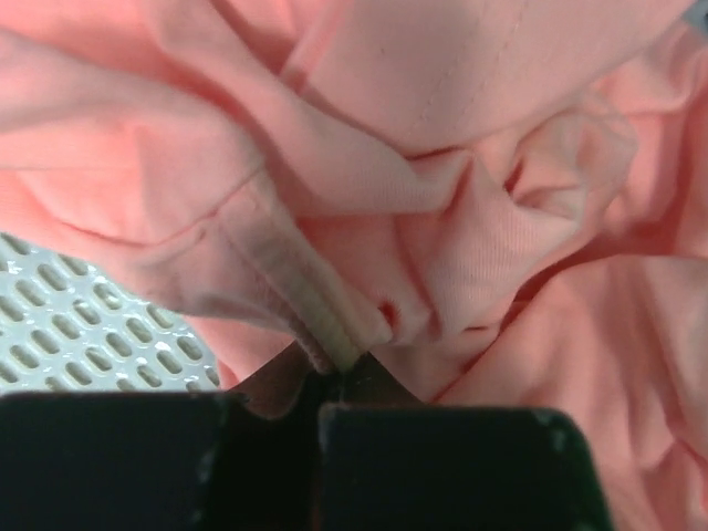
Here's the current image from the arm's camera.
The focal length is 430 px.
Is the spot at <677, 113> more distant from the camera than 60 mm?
yep
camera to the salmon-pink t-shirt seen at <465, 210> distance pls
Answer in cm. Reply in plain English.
From the viewpoint of this photo, the salmon-pink t-shirt seen at <465, 210> is 10.8 cm away.
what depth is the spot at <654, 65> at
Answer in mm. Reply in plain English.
In camera coordinates, the spot at <654, 65> has a depth of 126 mm.
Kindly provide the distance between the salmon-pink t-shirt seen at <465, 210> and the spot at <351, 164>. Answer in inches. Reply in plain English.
Measured point to point, the salmon-pink t-shirt seen at <465, 210> and the spot at <351, 164> are 1.2 in apart.
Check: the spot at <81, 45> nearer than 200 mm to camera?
yep
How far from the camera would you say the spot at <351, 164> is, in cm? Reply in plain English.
The depth of the spot at <351, 164> is 9.7 cm.
